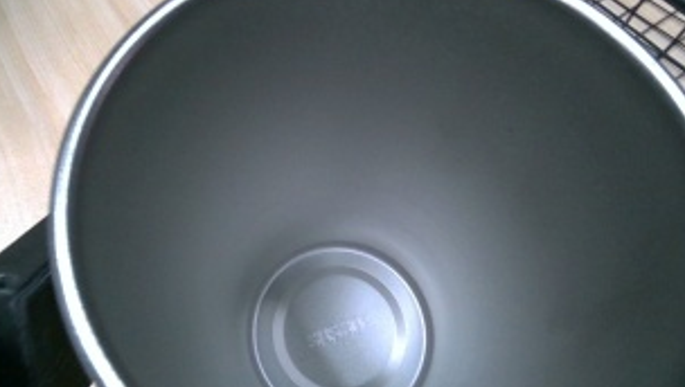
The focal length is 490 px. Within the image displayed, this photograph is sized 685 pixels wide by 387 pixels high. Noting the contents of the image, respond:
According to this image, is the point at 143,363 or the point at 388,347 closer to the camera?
the point at 143,363

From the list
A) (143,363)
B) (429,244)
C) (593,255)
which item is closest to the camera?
(143,363)

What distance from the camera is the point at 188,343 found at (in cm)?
8.3

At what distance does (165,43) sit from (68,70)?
6.69 inches

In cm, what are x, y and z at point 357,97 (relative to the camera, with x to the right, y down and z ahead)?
(0.3, -1.9, 9.4)

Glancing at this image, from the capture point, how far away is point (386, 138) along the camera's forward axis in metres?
0.102

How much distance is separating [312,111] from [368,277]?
5.0 centimetres

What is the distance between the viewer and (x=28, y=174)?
7.08 inches

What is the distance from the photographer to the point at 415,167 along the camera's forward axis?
0.105 m

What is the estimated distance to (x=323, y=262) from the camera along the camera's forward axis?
12.8cm

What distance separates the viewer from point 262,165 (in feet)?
0.327

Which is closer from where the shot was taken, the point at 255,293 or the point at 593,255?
the point at 593,255

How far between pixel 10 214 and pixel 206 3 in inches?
5.96

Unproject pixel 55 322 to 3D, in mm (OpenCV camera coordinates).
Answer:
(-39, 18, 64)

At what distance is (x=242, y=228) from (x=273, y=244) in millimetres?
15

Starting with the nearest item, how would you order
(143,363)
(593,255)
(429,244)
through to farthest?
(143,363), (593,255), (429,244)

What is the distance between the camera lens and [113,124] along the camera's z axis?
0.206ft

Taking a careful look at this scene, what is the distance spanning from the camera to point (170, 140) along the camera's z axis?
76 mm

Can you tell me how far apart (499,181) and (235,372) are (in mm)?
63

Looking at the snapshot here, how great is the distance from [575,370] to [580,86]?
0.134 feet

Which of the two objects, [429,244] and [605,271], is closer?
[605,271]

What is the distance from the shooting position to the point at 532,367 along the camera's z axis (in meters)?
0.084

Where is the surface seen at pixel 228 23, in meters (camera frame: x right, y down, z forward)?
(-0.018, -0.026, 0.073)
